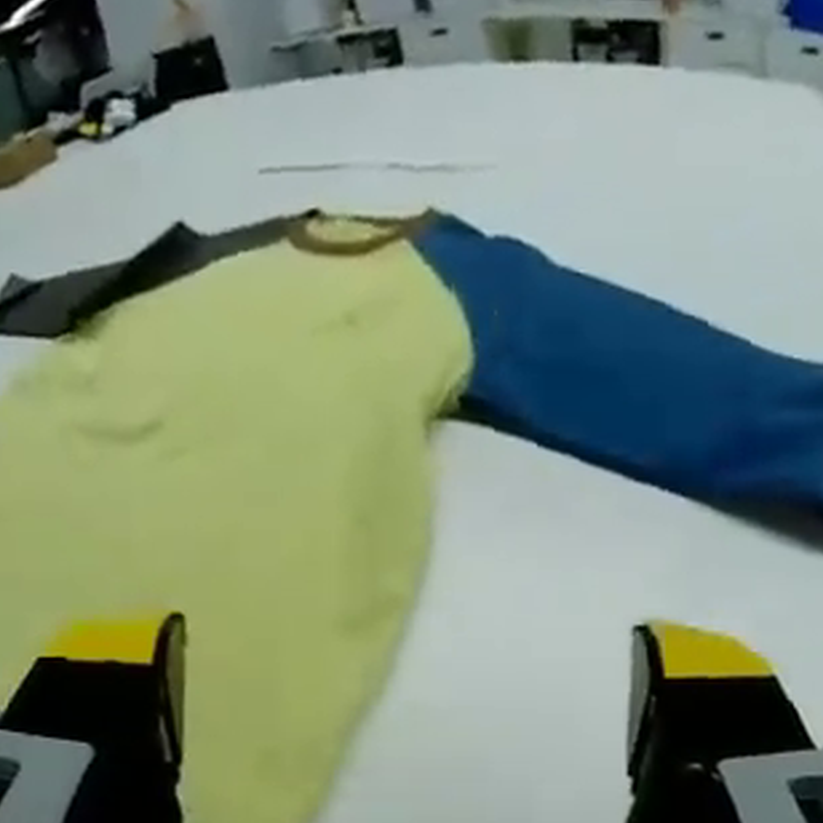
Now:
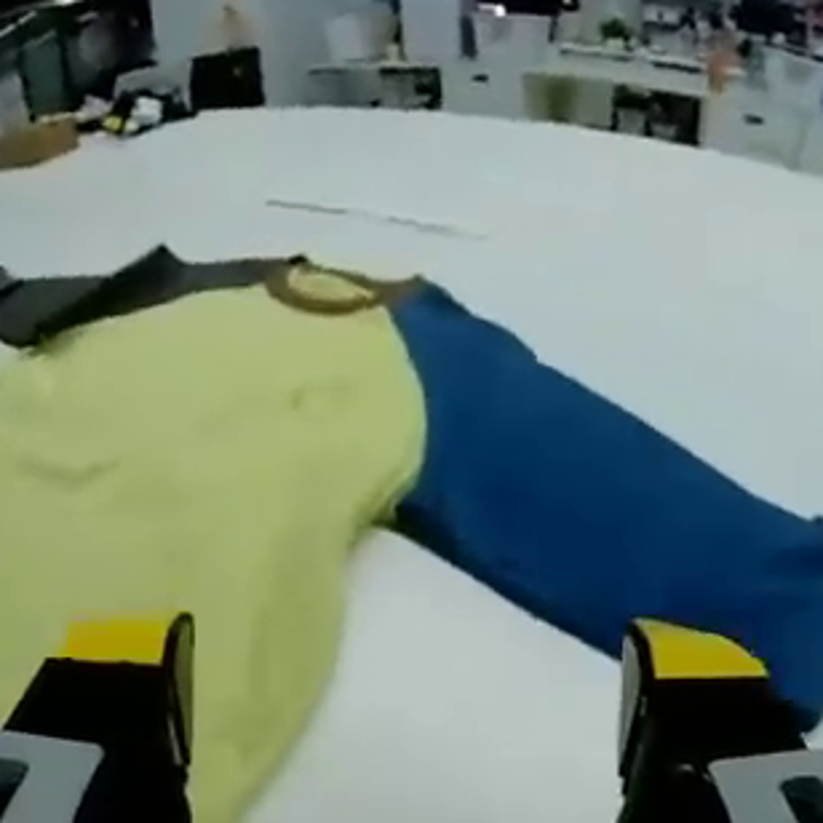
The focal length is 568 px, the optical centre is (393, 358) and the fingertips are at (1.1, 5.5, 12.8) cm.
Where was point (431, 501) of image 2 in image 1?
[489, 391]
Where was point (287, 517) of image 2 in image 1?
[353, 429]
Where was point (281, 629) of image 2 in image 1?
[376, 519]
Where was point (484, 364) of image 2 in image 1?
[510, 273]
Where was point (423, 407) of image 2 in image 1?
[462, 317]
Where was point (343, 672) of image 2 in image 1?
[440, 549]
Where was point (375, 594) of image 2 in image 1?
[456, 475]
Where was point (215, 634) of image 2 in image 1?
[305, 545]
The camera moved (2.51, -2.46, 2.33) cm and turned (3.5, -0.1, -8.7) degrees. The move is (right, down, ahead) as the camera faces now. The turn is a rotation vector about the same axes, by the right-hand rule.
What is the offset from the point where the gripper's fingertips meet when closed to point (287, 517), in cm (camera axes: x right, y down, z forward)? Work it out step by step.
In image 1: (353, 429)
Lens distortion: too large to triangulate
Depth by eye ≈ 23.7 cm
Right of the camera ≈ -4.6 cm
Down from the camera ≈ 6.9 cm
From the fingertips = (right, down, depth) - fingertips = (-4.6, 6.9, 23.7) - (1.1, 5.5, 12.8) = (-5.7, 1.4, 10.9) cm
If I closed now, would that point be between the fingertips? no
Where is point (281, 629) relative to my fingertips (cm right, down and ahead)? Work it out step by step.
In image 1: (376, 519)
Lens distortion: too large to triangulate
Depth by eye ≈ 19.1 cm
Right of the camera ≈ -4.2 cm
Down from the camera ≈ 10.0 cm
From the fingertips = (right, down, depth) - fingertips = (-4.2, 10.0, 19.1) - (1.1, 5.5, 12.8) = (-5.3, 4.5, 6.3) cm
If I closed now, would that point be between the fingertips? no
